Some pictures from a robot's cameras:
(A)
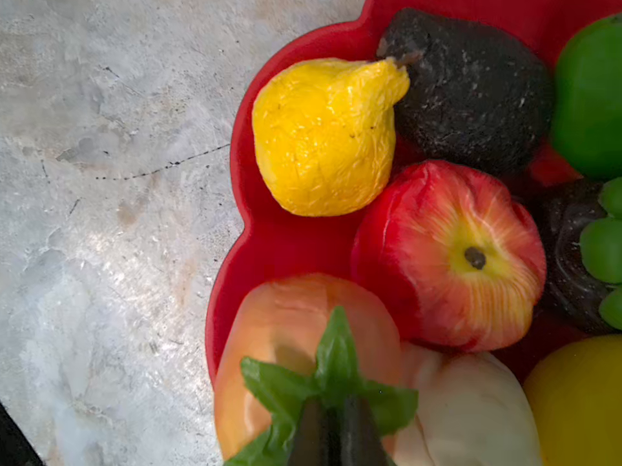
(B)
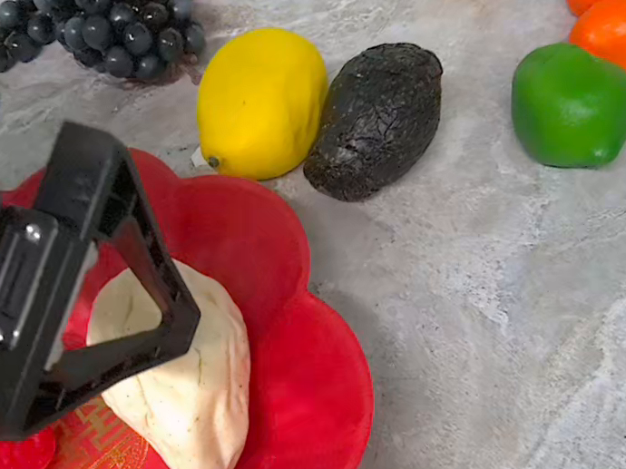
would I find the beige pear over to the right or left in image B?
Left
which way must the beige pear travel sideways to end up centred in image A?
Left
